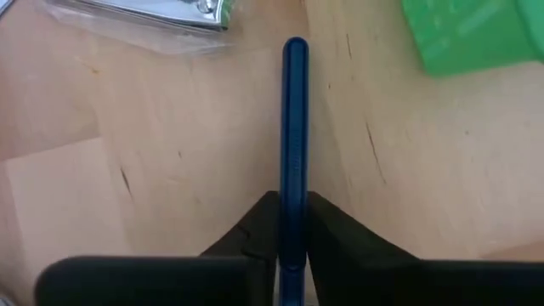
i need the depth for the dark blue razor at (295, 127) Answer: About 9.5 cm.
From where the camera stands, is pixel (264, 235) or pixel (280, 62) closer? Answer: Pixel (264, 235).
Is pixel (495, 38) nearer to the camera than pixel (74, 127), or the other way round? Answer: Pixel (495, 38).
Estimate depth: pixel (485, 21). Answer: About 7.2 cm.
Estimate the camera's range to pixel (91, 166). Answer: About 10.8 cm.
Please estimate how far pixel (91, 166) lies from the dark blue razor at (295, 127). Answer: About 8.2 cm.
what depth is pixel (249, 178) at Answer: About 10.9 cm.
